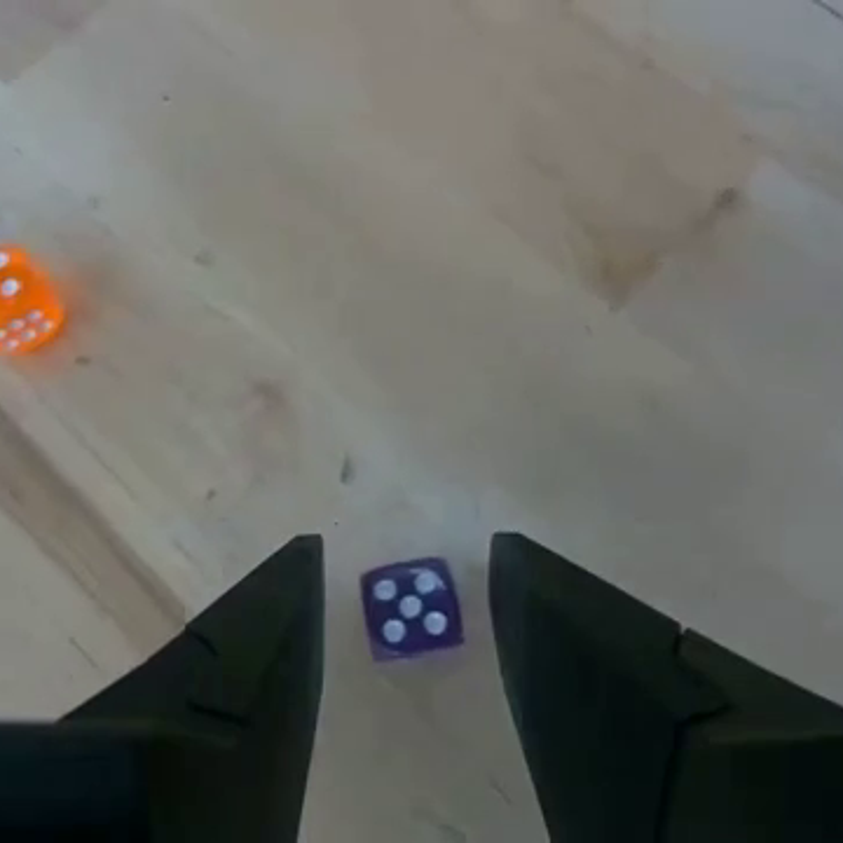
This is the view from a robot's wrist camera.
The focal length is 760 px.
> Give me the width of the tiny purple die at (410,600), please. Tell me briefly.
Approximately 14 millimetres.
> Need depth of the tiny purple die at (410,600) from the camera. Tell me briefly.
The tiny purple die at (410,600) sits about 117 millimetres away.
